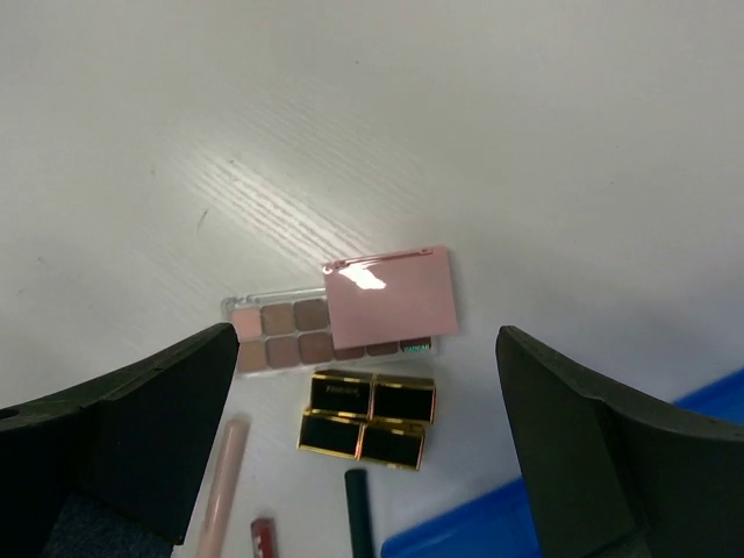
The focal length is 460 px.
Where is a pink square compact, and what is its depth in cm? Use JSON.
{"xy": [386, 297], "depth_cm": 26.6}
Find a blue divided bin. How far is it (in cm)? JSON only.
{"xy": [489, 528], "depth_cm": 24.7}
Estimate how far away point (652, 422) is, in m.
0.071
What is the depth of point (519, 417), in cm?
12.5
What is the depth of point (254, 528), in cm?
29.1
